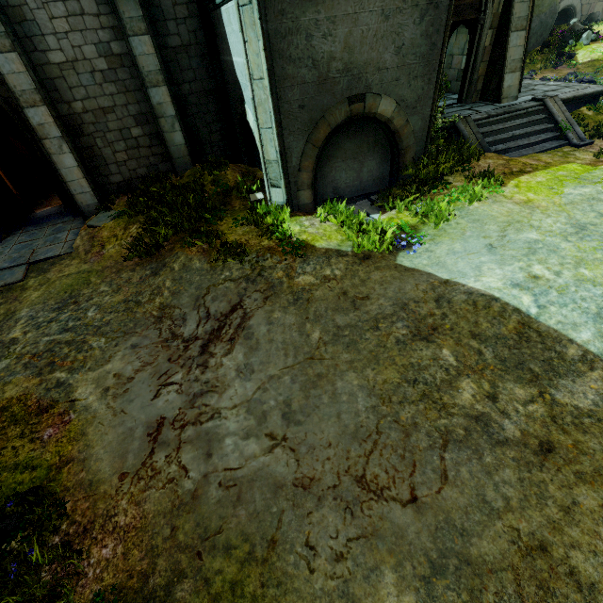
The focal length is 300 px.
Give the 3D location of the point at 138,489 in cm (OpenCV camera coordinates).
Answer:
(-202, 233, 374)

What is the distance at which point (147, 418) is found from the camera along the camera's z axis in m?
4.45

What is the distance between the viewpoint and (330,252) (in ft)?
21.5

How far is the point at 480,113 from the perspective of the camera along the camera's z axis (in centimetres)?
1045

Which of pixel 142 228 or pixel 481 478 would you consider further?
pixel 142 228

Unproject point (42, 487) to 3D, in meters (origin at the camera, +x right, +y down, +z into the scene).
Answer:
(-3.30, 2.38, 3.85)

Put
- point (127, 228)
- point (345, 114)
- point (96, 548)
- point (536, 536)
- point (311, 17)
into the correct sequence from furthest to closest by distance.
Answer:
point (127, 228)
point (345, 114)
point (311, 17)
point (96, 548)
point (536, 536)

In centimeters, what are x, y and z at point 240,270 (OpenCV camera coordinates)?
(-132, -66, 654)

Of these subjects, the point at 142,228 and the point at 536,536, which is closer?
the point at 536,536

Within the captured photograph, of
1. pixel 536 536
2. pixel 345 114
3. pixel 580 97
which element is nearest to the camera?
pixel 536 536

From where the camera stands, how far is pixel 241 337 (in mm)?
5445

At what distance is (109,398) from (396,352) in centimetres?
462

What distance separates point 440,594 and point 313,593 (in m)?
1.20

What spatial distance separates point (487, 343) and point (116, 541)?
555 centimetres

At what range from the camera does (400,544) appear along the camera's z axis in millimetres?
3133

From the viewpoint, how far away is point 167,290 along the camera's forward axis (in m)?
6.55

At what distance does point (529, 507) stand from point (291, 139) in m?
7.66

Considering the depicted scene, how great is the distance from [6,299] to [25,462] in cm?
534

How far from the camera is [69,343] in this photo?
5.79m

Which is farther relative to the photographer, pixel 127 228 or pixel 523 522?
pixel 127 228

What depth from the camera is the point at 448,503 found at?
3326mm

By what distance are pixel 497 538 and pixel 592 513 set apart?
1.03 meters

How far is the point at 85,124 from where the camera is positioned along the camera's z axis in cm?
932
